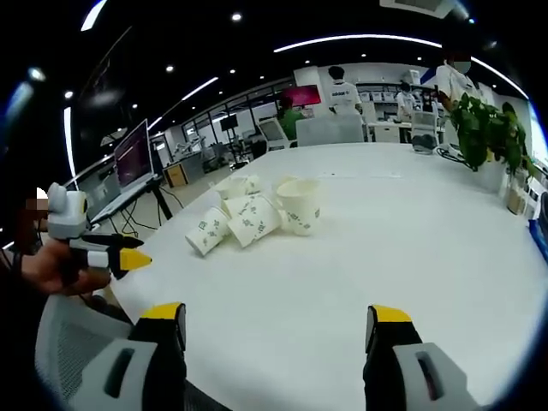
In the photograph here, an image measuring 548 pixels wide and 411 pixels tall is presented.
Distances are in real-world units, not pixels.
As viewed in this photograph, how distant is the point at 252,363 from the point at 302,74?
5.364m

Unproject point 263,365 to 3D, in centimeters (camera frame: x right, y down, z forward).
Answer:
(-1.2, 15.1, 14.3)

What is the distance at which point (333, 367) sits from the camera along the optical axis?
12.5cm

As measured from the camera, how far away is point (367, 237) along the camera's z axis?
272 millimetres

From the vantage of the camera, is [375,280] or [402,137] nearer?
[375,280]

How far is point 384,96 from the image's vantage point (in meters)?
3.185

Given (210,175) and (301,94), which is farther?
(210,175)

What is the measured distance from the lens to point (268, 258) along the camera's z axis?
29.2 centimetres

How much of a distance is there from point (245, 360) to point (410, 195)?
1.508ft

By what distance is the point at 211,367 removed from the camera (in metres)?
0.144

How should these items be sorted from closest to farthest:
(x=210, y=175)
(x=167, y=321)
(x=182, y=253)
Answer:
(x=167, y=321), (x=182, y=253), (x=210, y=175)

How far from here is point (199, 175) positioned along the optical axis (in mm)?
4610

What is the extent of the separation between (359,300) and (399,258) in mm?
96

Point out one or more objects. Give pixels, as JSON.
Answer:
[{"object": "potted plant", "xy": [484, 128]}]

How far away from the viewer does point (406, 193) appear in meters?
0.358

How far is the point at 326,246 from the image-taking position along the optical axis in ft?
0.926

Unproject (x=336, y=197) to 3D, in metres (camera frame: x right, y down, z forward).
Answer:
(0.149, -0.055, 0.417)

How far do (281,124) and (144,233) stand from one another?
2733 millimetres
